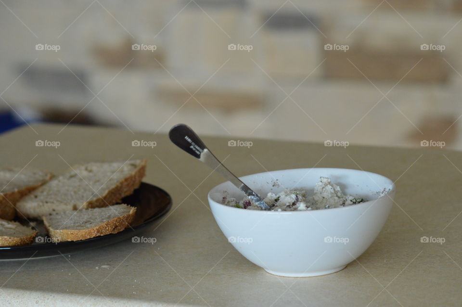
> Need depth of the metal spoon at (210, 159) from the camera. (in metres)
Maybe 0.684 m.
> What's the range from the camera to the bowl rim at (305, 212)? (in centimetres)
61.0 cm or so.
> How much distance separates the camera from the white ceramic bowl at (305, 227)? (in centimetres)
I'd estimate 61.5 cm.
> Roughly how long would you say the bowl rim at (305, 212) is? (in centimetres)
Best guess, 13.9 cm.
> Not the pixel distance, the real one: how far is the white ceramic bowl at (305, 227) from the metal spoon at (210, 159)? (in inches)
About 4.3 in, straight-line.
